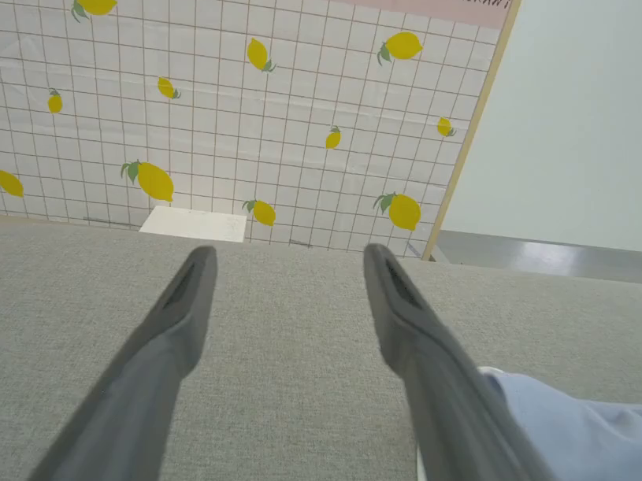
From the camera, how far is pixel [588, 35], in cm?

97.6 centimeters

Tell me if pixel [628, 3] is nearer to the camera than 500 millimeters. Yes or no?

no

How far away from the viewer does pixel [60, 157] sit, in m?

0.791 meters

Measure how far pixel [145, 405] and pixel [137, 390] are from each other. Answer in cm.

0.3 centimeters

